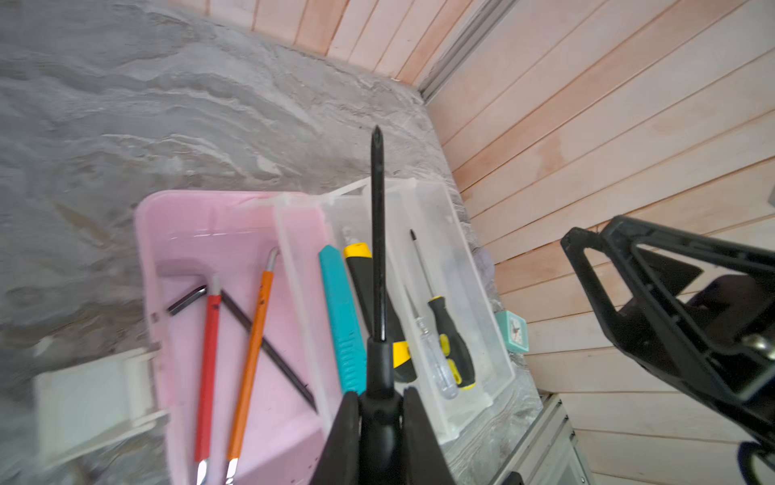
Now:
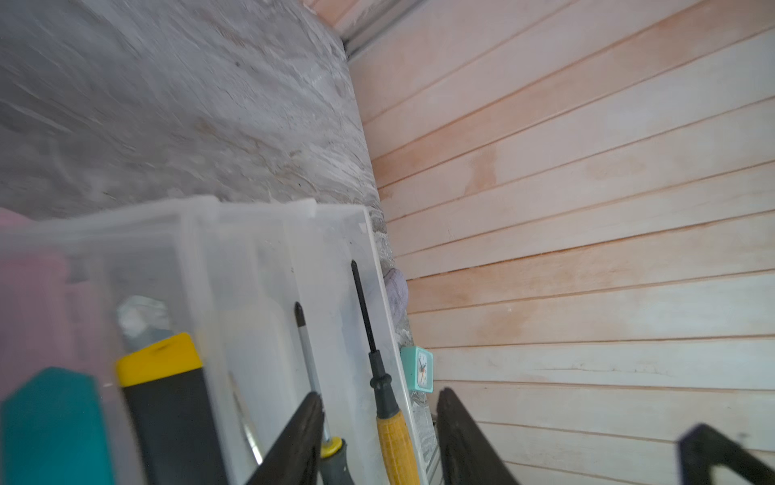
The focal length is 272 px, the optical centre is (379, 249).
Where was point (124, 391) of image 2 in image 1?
[346, 259]
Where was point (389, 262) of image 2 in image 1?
[474, 244]
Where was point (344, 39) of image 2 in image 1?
[421, 90]
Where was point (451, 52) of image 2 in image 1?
[505, 72]
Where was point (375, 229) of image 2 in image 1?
[460, 219]
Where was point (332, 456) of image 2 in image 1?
[437, 301]
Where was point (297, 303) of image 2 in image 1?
[411, 230]
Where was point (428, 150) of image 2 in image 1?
[498, 151]
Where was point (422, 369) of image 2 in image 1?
[515, 330]
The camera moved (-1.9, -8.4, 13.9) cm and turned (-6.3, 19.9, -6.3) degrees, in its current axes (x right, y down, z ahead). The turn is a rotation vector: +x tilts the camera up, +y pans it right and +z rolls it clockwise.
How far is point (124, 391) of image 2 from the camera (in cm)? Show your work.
Same point in image 1: (346, 259)
Lens distortion: small, but non-square pixels can throw off triangulation
Depth by eye ≈ 11.5 cm
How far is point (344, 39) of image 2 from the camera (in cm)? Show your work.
Same point in image 1: (421, 90)
Lens distortion: small, but non-square pixels can throw off triangulation
Depth by eye ≈ 51.5 cm
